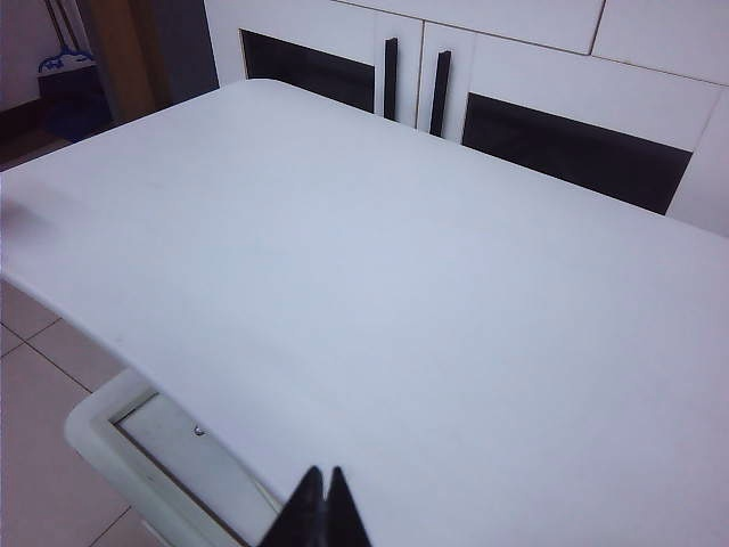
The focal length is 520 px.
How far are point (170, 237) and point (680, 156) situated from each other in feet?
1.70

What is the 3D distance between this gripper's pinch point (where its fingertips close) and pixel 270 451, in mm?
241

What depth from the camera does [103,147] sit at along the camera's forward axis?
60.1 cm

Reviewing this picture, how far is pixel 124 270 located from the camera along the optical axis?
44.2 centimetres

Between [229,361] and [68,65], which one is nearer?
[229,361]

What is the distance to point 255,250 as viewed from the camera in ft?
1.53

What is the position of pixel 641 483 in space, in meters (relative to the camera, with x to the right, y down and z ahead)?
(0.162, 0.127, 0.310)

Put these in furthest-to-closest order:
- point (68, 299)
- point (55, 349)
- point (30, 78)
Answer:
point (30, 78), point (55, 349), point (68, 299)

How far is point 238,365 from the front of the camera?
370 mm

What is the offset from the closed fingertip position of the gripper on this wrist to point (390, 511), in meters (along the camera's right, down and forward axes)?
(0.020, 0.098, 0.198)

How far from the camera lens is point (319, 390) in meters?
0.35

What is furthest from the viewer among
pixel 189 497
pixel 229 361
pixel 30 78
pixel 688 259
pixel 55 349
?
pixel 30 78

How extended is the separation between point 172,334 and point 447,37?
46.3 centimetres

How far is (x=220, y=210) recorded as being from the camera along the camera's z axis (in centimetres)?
51.3

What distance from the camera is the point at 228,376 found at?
1.187 ft

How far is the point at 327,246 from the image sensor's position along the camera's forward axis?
1.553ft

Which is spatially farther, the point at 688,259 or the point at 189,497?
the point at 189,497

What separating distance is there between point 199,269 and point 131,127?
0.30 m

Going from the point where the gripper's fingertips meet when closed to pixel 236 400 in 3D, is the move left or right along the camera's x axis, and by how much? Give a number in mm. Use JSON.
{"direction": "left", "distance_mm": 81}

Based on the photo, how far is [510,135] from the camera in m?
0.64

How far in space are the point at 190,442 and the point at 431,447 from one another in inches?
20.06

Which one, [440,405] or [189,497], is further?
[189,497]

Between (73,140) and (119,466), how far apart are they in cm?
199.1

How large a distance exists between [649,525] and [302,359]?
236mm

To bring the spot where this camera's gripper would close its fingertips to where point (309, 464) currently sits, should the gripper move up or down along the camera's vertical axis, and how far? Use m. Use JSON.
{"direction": "down", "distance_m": 0.079}

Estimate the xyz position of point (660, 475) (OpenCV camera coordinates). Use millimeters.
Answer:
(174, 123, 314)

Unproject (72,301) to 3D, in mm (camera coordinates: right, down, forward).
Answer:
(-237, 24, 414)
